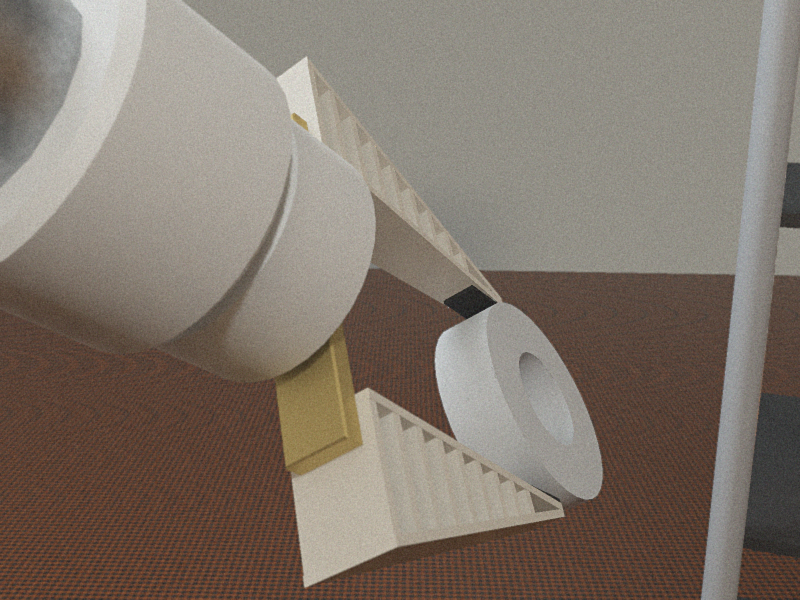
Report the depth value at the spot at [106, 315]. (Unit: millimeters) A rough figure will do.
approximately 173 mm

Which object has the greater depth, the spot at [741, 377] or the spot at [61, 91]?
the spot at [741, 377]

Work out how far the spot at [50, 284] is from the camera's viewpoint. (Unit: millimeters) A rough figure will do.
approximately 163 mm

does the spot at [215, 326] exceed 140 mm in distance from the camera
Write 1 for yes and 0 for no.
1

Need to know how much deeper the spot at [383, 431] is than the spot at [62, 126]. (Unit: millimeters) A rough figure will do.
approximately 58 mm

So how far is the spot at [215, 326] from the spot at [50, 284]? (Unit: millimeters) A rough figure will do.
approximately 36 mm

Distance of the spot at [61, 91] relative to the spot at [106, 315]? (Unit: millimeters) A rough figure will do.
approximately 40 mm

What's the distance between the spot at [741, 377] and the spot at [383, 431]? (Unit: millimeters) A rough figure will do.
approximately 424 mm

